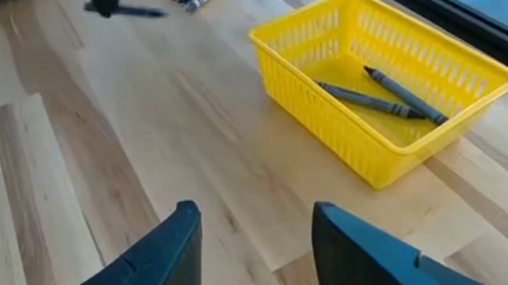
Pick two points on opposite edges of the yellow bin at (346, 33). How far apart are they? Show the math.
Physical size ≈ 11.6 cm
Edge pixels: (315, 135), (416, 21)
Size in pixels = √((416 - 315)² + (135 - 21)²) = 152 px
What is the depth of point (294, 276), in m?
0.246
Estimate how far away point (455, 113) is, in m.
0.305
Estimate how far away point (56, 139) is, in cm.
33.4
